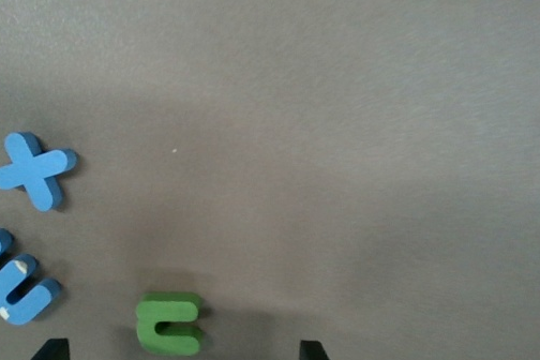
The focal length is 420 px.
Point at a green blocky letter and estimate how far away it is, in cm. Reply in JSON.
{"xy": [160, 309], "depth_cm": 15.8}
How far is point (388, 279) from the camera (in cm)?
15.7
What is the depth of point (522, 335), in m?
0.16
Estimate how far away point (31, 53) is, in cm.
14.8
